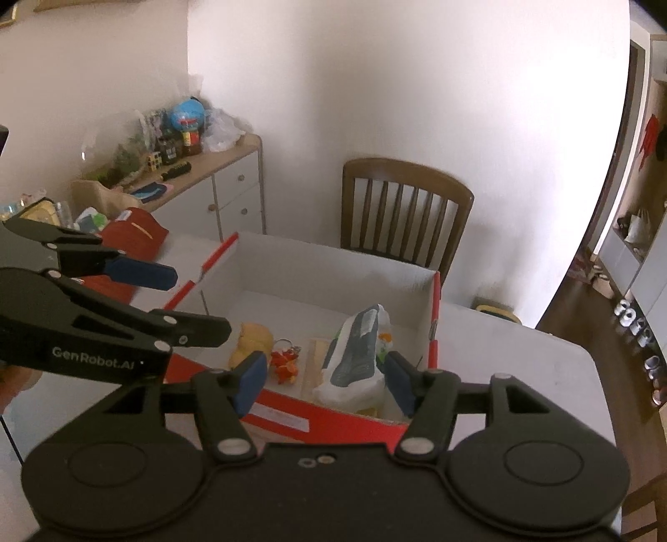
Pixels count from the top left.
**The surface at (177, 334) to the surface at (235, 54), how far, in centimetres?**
It's about 117.5 cm.

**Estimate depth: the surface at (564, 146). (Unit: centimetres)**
Maybe 71.6 cm.

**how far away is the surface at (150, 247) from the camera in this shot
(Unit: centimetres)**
It's roughly 51.7 cm from the lens.

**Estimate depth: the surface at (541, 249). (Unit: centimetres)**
That's 96.5 cm.

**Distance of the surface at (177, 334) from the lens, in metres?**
The depth is 0.132 m.

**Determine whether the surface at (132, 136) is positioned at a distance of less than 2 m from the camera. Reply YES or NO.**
YES

